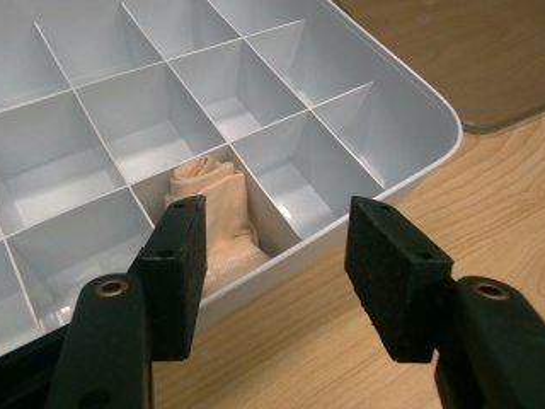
Operator: What's the straight distance from the tray at 424,109 over to pixel 22,164?
Robot: 26 centimetres
Operator: What's the straight distance from pixel 334,101 over to pixel 309,91?
Robot: 8 centimetres
Operator: What's the straight distance from the cloth at 222,193 over to pixel 447,368?
Robot: 15 centimetres
Operator: What's the straight distance from pixel 249,24 over to pixel 212,227?
Robot: 22 centimetres
Operator: which one is more distant pixel 309,91 or the tray at 424,109
Robot: pixel 309,91
Operator: Could you check if the cloth at 222,193 is closer to the camera than 30 centimetres? Yes or no?
Robot: yes
Operator: Answer this for the image: pixel 249,24 closer to the camera than pixel 447,368? Yes or no?
Robot: no
Operator: Quick one: depth of pixel 212,227?
Robot: 20 centimetres
